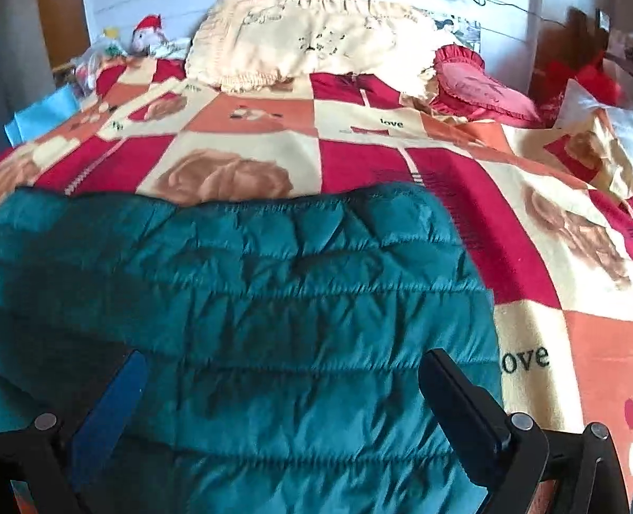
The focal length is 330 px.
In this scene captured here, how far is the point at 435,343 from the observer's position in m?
0.156

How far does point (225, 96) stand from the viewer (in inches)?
30.43

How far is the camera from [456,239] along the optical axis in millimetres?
212

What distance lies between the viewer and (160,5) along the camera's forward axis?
0.867 metres

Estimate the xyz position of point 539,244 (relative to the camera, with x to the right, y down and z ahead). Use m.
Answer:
(0.279, -0.016, 0.335)

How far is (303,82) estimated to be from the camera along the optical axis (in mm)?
814

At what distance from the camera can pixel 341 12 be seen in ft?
2.727

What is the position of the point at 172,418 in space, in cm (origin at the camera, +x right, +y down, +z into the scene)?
(-6.4, 7.5, 12.4)

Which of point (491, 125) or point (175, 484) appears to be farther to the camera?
point (491, 125)

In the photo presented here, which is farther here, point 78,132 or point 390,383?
point 78,132

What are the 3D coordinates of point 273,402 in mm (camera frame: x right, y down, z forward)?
(-18, 65, 135)

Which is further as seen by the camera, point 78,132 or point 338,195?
point 78,132

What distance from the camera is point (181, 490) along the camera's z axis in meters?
0.104

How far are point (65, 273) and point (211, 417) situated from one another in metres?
0.135

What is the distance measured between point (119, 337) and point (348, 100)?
0.800 metres

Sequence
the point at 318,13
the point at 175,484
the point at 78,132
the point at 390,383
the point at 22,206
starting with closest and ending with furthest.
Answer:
1. the point at 175,484
2. the point at 390,383
3. the point at 22,206
4. the point at 78,132
5. the point at 318,13

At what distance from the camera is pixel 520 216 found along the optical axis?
1.226 feet

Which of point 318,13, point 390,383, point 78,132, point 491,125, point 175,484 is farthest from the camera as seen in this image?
point 318,13

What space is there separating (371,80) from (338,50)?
14.6cm

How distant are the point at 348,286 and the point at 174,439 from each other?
118mm

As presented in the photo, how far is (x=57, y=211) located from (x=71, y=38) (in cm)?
153.0

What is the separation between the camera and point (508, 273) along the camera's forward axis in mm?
292

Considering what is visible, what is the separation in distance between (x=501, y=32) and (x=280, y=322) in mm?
1218
